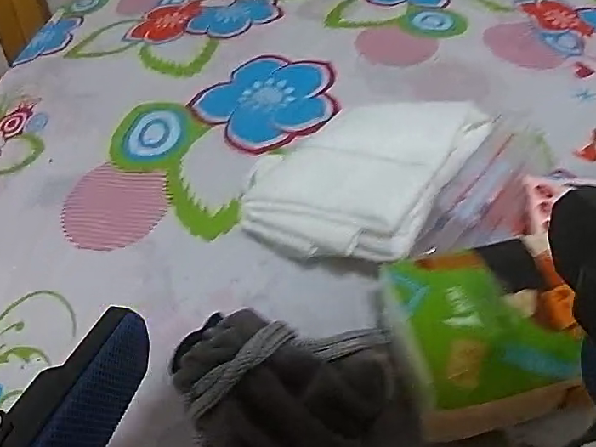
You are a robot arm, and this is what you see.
Please work out how wide the white cloth at (358, 192) is.
A: 3.0 inches
B: 1.8 inches
A
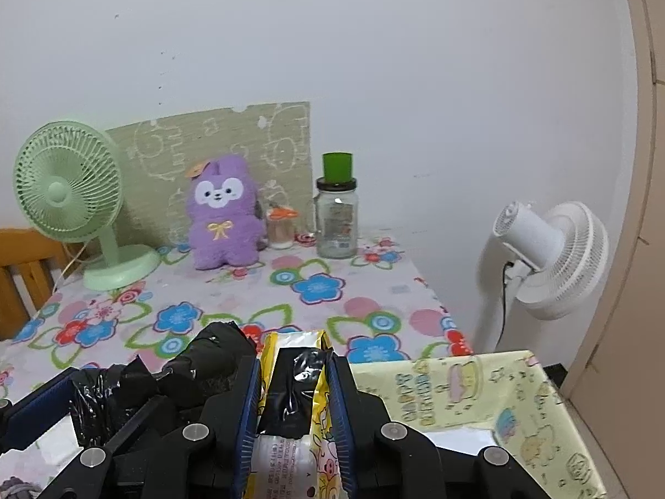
Please work out how wide the purple plush toy at (226, 231) is.
A: 9.8 inches
B: 4.9 inches
C: 13.9 inches
D: 6.9 inches
B
